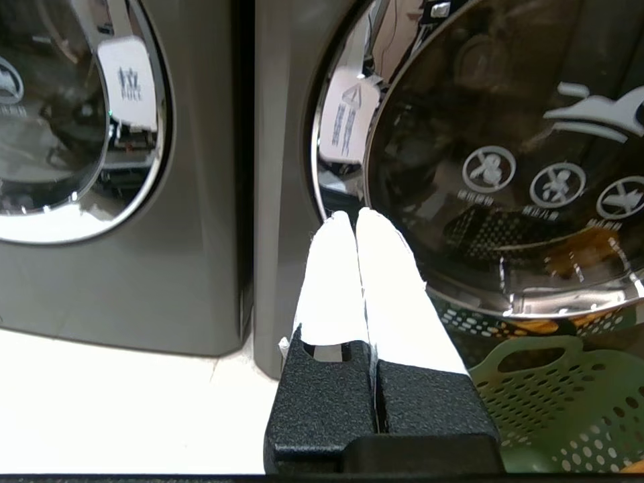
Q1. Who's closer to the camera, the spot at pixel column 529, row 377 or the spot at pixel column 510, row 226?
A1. the spot at pixel column 510, row 226

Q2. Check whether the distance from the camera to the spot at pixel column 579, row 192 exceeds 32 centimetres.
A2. yes

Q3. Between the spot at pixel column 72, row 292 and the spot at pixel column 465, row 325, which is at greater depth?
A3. the spot at pixel column 72, row 292

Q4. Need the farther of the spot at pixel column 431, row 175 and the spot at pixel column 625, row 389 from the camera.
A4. the spot at pixel column 625, row 389

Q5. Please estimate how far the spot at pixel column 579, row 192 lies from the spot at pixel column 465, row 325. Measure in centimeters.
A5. 23.3 centimetres

